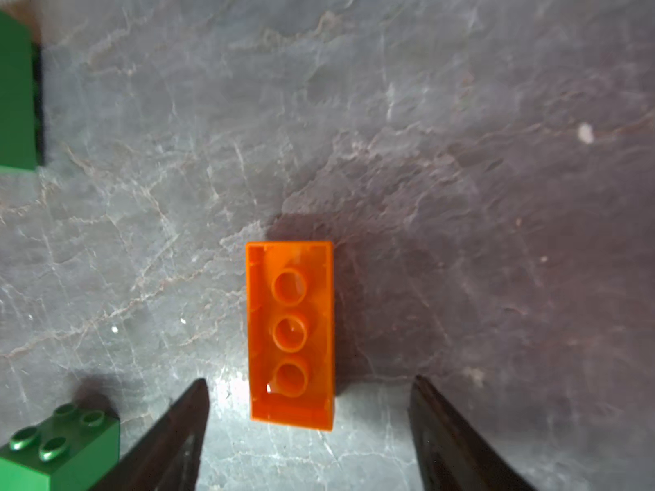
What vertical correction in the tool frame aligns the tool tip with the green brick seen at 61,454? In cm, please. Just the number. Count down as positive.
+4.1

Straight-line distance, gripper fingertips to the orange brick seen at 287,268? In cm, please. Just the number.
4.1

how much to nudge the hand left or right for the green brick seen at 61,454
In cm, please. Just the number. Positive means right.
-10.2

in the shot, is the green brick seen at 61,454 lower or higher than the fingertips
lower

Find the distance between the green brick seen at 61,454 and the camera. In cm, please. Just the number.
11.6

